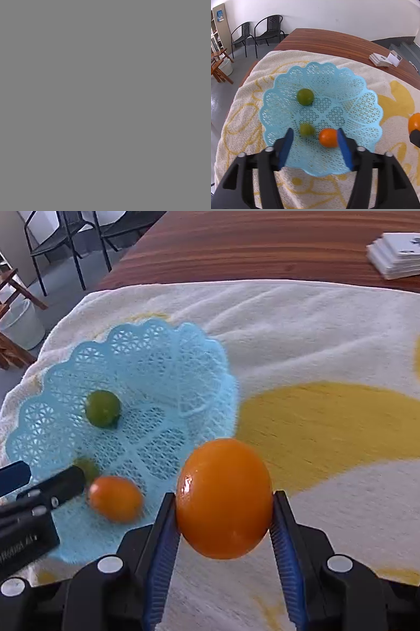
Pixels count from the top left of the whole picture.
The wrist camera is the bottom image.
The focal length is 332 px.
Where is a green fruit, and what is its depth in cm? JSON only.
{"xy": [102, 408], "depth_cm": 28.1}
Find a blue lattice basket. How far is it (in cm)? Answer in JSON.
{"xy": [169, 364], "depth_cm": 29.5}
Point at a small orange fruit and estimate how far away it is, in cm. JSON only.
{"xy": [116, 498], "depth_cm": 22.3}
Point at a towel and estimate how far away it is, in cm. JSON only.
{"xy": [390, 364], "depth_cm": 25.7}
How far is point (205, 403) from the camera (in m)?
0.265
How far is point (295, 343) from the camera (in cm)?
29.3
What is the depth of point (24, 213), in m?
2.302
